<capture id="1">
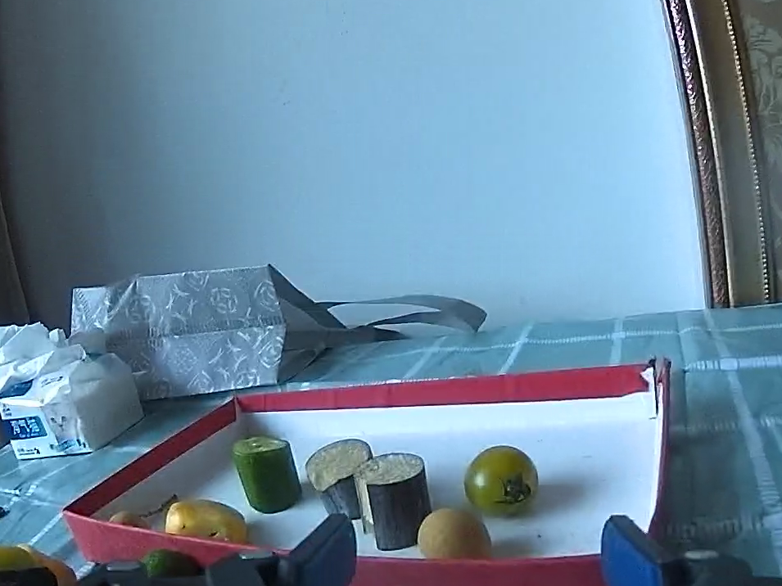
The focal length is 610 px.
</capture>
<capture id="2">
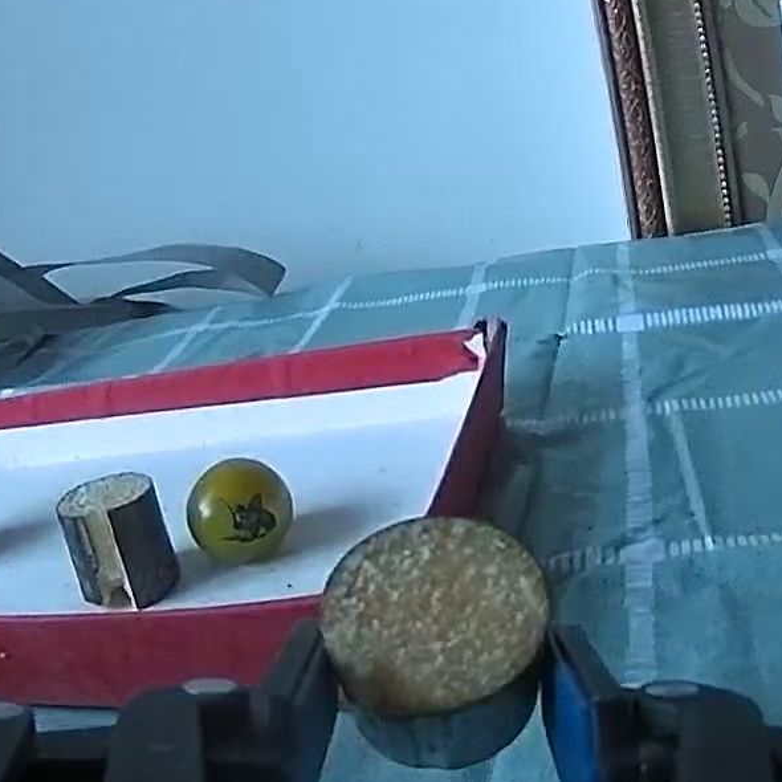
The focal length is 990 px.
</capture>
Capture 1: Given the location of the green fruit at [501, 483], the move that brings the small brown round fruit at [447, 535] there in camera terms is 2 centimeters right, 2 centimeters up and 3 centimeters forward.
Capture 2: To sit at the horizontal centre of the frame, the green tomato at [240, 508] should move right.
